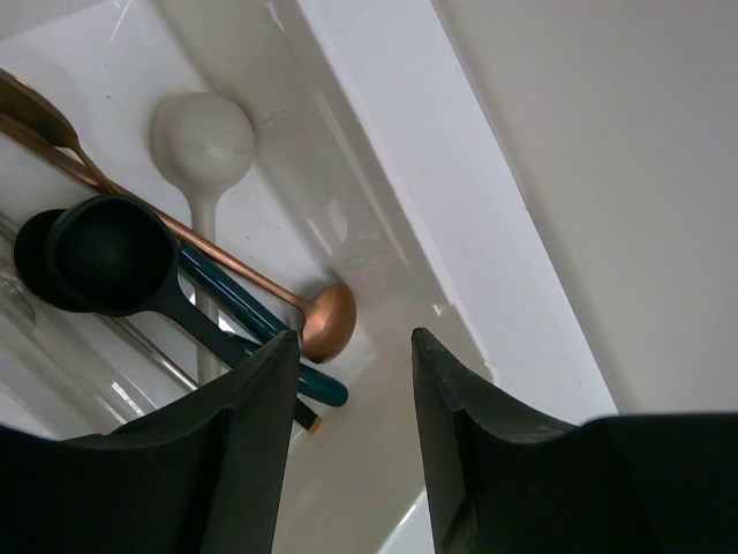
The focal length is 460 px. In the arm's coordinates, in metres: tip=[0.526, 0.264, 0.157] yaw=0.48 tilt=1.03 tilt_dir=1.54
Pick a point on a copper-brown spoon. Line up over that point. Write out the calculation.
Copper-brown spoon: pixel (31, 120)
Spot straight below the gripper: (233, 314)
Error right in the image ≈ -0.080 m
Error up in the image ≈ 0.080 m
Image right, in the arm's axes = (cos(yaw), sin(yaw)) = (cos(0.48), sin(0.48)) = (0.887, 0.462)
Image up, in the arm's axes = (-sin(yaw), cos(yaw)) = (-0.462, 0.887)
Move = error right * image right + error up * image up = -0.080 * (0.887, 0.462) + 0.080 * (-0.462, 0.887) = (-0.108, 0.034) m
Target = tip + move = (0.526, 0.264) + (-0.108, 0.034) = (0.418, 0.298) m
Length of the move = sqrt((-0.108)^2 + 0.034^2) = 0.113 m
Lined up before moving (within 0.02 m)? 0.113 >= 0.02, so no
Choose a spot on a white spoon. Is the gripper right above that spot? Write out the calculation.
White spoon: pixel (201, 132)
Spot straight below the gripper: (233, 314)
Error right in the image ≈ -0.019 m
Error up in the image ≈ 0.085 m
Image right, in the arm's axes = (cos(yaw), sin(yaw)) = (cos(0.48), sin(0.48)) = (0.887, 0.462)
Image up, in the arm's axes = (-sin(yaw), cos(yaw)) = (-0.462, 0.887)
Move = error right * image right + error up * image up = -0.019 * (0.887, 0.462) + 0.085 * (-0.462, 0.887) = (-0.056, 0.067) m
Target = tip + move = (0.526, 0.264) + (-0.056, 0.067) = (0.470, 0.331) m
Length of the move = sqrt((-0.056)^2 + 0.067^2) = 0.087 m
Lined up (within 0.02 m)? 0.087 >= 0.02, so no
